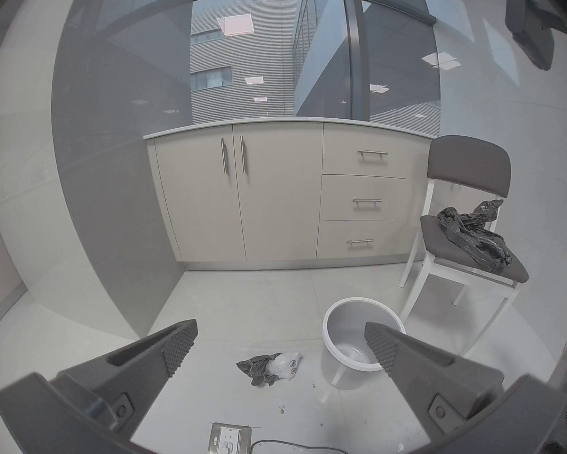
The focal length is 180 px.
distance from camera to point [355, 88] (meters): 1.01
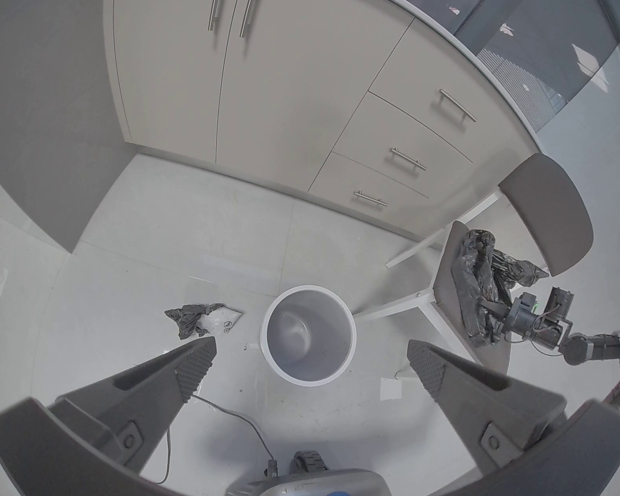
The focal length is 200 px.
distance from camera to point [453, 88] (meters): 0.37
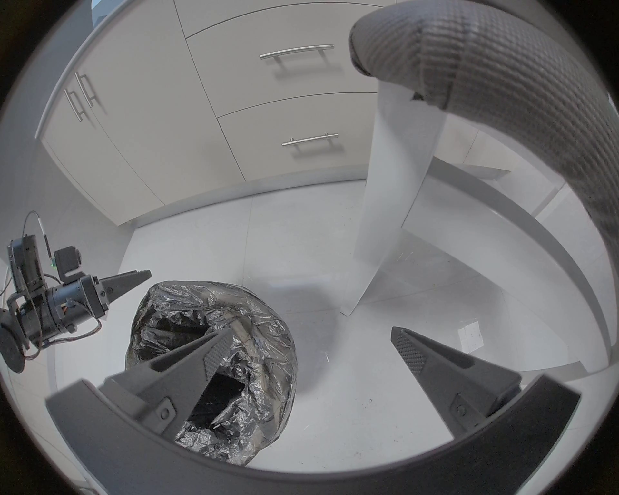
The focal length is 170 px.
distance from camera to point [217, 304] (meters): 0.15
